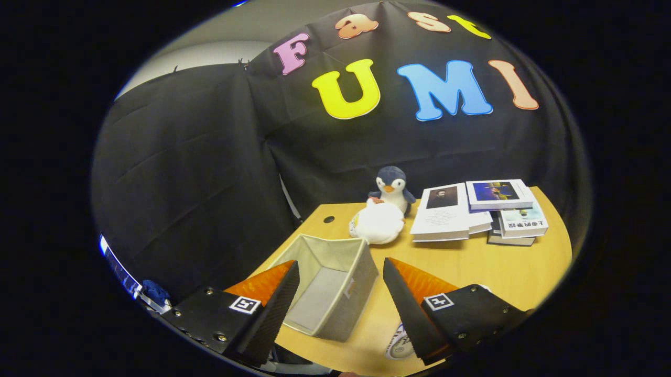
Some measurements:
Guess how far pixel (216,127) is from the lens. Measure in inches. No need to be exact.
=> 27 inches, roughly.
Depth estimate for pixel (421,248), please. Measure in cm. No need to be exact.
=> Approximately 43 centimetres.
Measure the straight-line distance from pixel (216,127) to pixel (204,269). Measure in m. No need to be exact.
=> roughly 0.88 metres
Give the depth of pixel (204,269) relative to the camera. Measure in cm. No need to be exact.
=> Approximately 61 centimetres.
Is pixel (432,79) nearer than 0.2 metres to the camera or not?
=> no
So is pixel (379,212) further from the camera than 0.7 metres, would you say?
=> no
